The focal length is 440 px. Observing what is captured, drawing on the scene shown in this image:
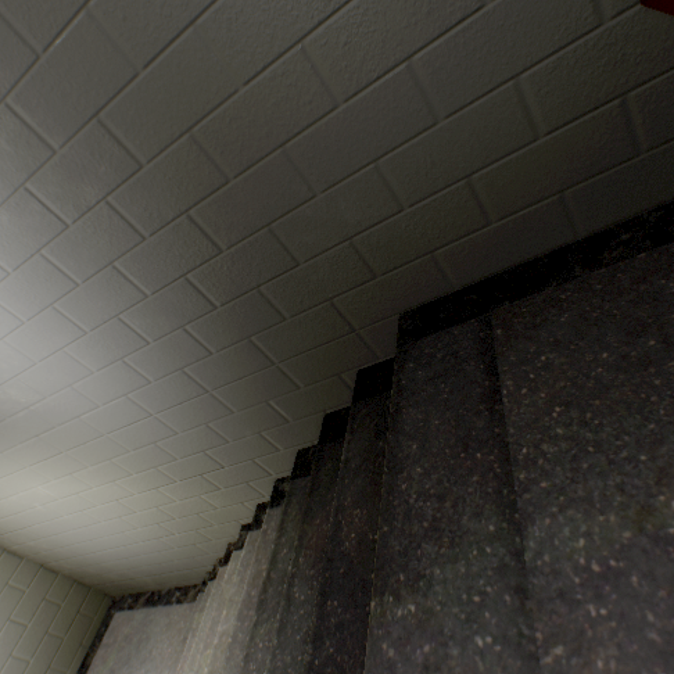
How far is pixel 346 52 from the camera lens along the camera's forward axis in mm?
1043

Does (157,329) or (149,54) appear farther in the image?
(157,329)

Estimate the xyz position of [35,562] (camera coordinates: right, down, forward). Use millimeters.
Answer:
(-2570, 1928, 4111)

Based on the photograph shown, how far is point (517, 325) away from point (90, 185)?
1.35 m

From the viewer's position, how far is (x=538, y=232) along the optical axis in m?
1.26

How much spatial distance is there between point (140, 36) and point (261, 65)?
11.8 inches

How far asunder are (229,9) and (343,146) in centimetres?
40

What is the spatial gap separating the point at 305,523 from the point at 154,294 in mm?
1008

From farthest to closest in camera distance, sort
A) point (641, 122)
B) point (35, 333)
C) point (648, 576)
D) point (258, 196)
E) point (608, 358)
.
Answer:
point (35, 333), point (258, 196), point (641, 122), point (608, 358), point (648, 576)

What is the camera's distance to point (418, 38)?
0.99 metres

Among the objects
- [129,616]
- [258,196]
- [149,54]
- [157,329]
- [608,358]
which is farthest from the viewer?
[129,616]

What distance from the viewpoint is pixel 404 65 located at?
104 centimetres

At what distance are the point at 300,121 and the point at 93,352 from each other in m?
1.40

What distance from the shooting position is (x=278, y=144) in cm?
123

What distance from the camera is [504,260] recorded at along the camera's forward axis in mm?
1342

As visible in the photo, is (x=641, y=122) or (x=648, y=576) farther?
(x=641, y=122)

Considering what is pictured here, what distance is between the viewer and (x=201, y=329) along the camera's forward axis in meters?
1.78

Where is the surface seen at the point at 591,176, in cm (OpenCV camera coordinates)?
(69, -43, 113)

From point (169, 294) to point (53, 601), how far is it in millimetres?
3889

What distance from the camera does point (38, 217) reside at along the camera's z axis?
5.08ft

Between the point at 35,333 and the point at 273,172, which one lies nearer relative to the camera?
the point at 273,172

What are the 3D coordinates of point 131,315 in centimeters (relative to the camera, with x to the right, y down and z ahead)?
(-79, -9, 180)

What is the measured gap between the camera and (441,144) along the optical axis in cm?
115
